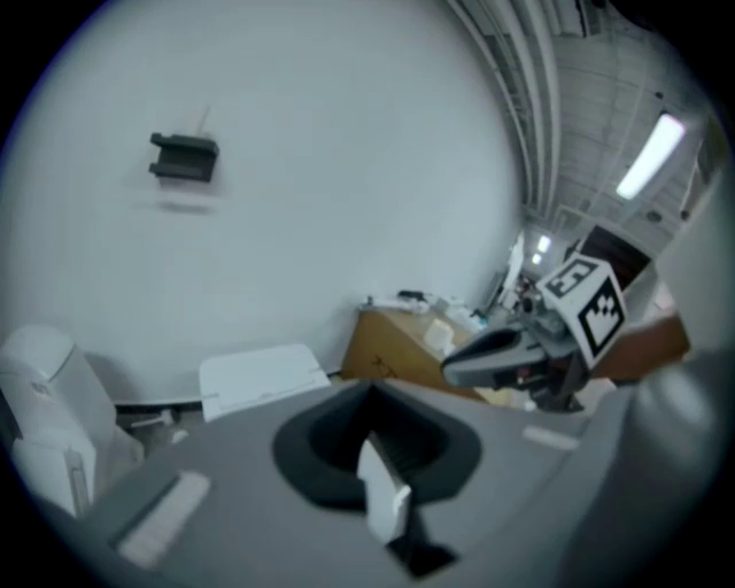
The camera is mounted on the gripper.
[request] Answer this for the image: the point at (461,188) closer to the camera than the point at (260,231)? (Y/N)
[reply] N
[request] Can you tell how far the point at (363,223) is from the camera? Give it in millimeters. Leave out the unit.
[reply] 709
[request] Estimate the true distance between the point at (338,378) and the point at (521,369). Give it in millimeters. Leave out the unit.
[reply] 1147
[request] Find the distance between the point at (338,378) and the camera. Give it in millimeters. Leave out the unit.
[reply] 1092
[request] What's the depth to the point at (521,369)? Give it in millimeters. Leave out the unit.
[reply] 118
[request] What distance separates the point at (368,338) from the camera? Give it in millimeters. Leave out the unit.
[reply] 899
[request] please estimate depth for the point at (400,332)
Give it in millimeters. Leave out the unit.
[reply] 747
